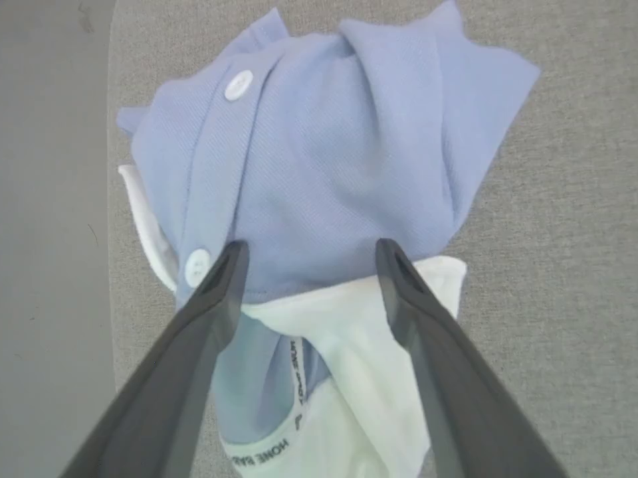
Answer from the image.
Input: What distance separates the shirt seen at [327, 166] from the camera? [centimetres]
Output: 10.9 centimetres
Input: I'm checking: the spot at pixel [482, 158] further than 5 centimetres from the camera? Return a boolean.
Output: True
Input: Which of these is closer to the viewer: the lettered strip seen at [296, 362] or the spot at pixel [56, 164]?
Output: The lettered strip seen at [296, 362]
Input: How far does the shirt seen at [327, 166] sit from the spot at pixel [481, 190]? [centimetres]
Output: 9.2 centimetres
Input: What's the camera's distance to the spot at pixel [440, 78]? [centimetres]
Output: 10.9 centimetres
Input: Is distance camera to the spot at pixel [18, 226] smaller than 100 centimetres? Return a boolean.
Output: True
